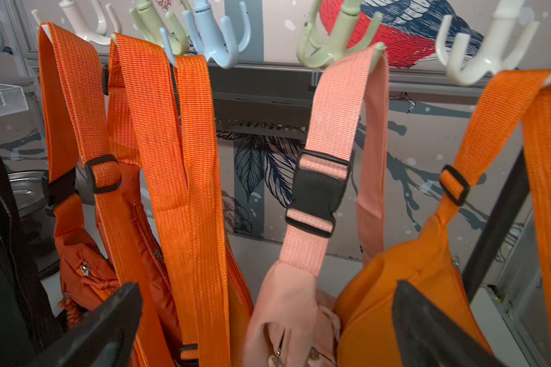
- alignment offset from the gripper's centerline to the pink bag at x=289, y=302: 2.1 cm right, 13.6 cm down
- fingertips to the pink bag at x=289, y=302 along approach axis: 8.9 cm
